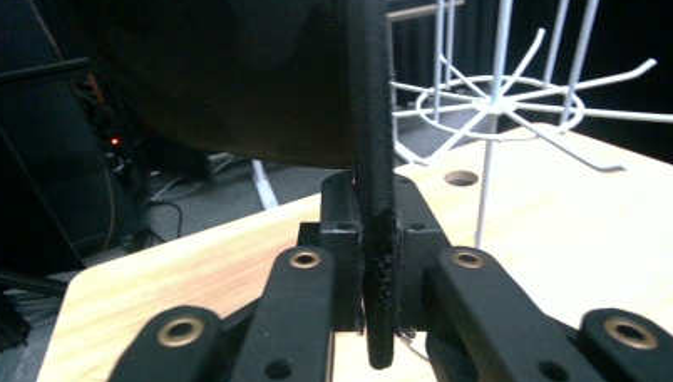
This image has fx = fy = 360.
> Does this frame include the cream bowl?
No
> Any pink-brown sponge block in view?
No
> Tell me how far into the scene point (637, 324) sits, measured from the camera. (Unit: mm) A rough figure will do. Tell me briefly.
Its depth is about 57 mm.
